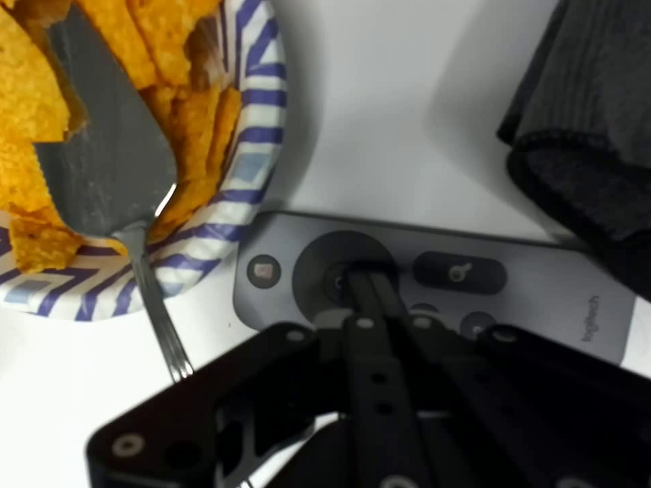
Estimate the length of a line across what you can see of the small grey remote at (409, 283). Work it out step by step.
True size ≈ 14.1 cm
Endpoints: (236, 267), (634, 305)
Size in pixels = √((634 − 236)² + (305 − 267)²) = 400 px
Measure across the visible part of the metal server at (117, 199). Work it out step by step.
True size ≈ 4.4 cm
Endpoints: (70, 228), (176, 164)
Size in pixels = √((176 − 70)² + (228 − 164)²) = 124 px
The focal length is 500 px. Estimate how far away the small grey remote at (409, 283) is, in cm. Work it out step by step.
Distance = focal length × true size / size in pixels = 500 × 14.1 / 400 = 17.6 cm
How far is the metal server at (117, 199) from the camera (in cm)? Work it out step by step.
Distance = focal length × true size / size in pixels = 500 × 4.4 / 124 = 17.7 cm
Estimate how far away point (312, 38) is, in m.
0.182
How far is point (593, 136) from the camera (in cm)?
12.1
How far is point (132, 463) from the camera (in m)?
0.082
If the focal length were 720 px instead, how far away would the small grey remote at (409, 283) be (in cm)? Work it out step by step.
Distance = focal length × true size / size in pixels = 720 × 14.1 / 400 = 25.4 cm
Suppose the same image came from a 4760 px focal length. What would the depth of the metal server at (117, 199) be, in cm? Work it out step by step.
Distance = focal length × true size / size in pixels = 4760 × 4.4 / 124 = 168.9 cm
